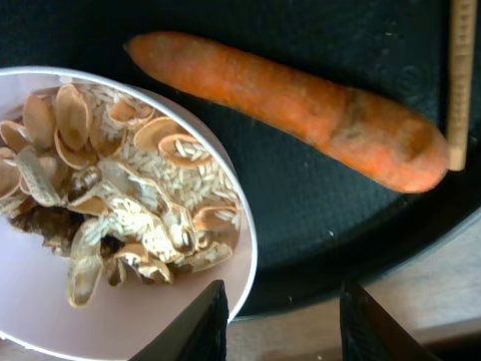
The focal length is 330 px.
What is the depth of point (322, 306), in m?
0.20
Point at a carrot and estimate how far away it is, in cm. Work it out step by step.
Position in the image: (360, 128)
Opposite edges: (152, 33), (445, 170)
Apparent span = sqrt((445 - 152)^2 + (170 - 33)^2) = 323 px
Real span: about 11.9 cm
Depth = focal length * real span / apparent span = 330 * 11.9 / 323 = 12.2 cm
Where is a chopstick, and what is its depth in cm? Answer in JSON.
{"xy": [460, 118], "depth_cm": 13.8}
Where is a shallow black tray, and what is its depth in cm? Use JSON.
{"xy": [342, 229], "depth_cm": 16.8}
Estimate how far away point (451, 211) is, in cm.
15.3
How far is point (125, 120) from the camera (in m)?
0.11
